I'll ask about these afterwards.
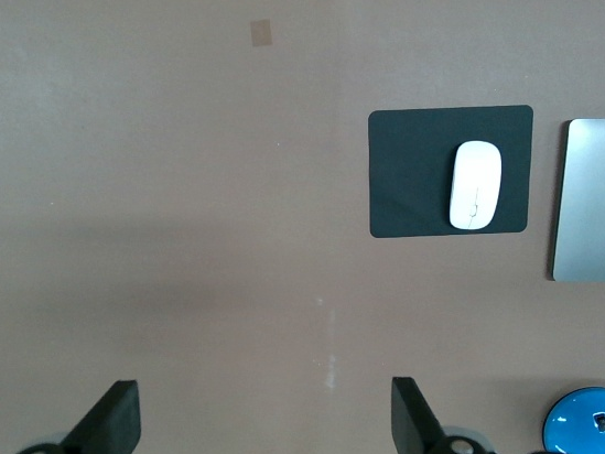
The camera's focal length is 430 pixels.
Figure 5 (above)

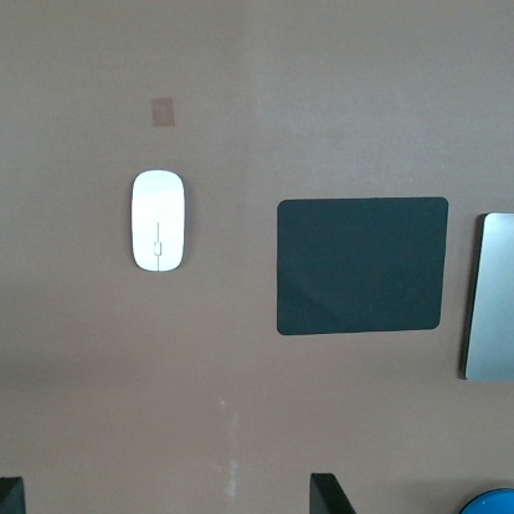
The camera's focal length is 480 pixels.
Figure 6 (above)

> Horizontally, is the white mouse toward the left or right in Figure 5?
right
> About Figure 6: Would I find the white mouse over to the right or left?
left
